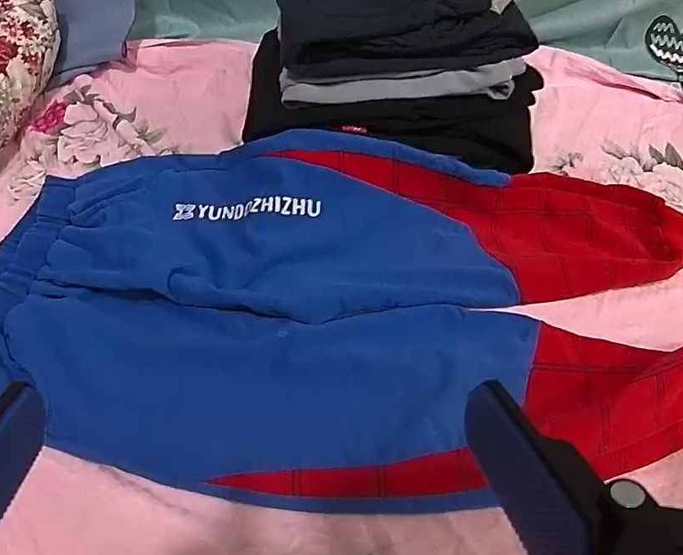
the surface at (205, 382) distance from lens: 31 cm
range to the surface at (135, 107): 55 cm
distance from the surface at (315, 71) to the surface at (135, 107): 27 cm
